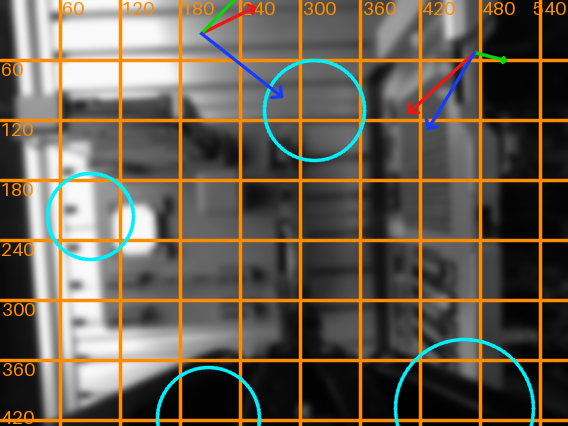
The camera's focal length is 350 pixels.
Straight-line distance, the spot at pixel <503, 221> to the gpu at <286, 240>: 24.0 cm.
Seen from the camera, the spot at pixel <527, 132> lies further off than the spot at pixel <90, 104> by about 14.7 cm.
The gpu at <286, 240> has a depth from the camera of 29.6 cm.
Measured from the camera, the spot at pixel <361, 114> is 37.6 cm away.
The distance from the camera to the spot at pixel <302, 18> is 37.2 cm.
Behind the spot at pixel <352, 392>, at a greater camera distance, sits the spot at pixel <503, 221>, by 28.3 cm.
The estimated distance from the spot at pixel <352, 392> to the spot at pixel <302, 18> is 38.6 cm.
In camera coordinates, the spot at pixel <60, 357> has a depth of 38.1 cm.
